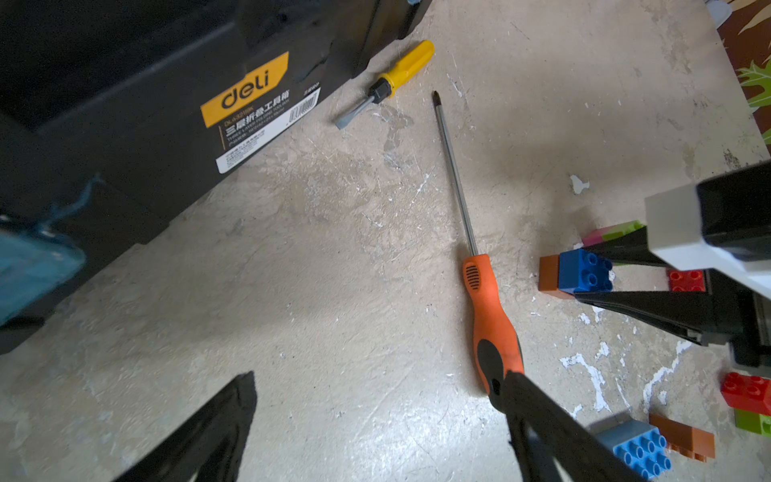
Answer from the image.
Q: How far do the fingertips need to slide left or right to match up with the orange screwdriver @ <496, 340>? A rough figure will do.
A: 8 cm right
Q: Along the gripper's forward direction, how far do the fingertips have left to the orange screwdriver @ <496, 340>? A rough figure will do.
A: approx. 8 cm
